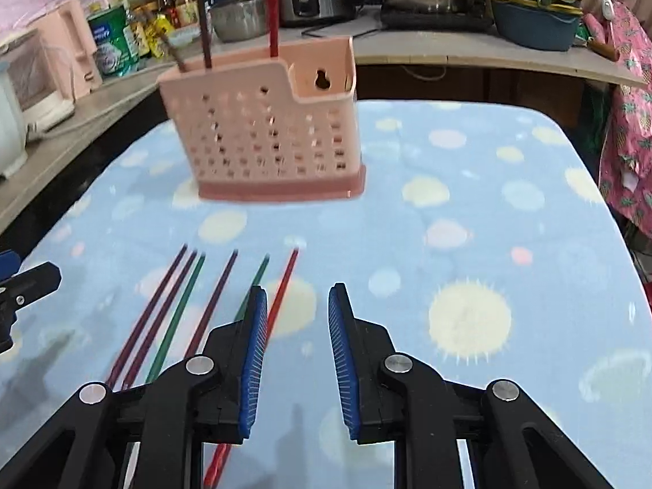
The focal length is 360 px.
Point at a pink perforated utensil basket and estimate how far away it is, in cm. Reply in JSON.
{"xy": [267, 129], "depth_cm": 31.9}
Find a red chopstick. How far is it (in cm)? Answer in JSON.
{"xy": [220, 457], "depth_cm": 17.7}
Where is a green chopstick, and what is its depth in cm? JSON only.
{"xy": [181, 304], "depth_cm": 28.2}
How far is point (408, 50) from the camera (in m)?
0.62
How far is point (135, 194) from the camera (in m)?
0.44
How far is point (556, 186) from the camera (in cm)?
30.2
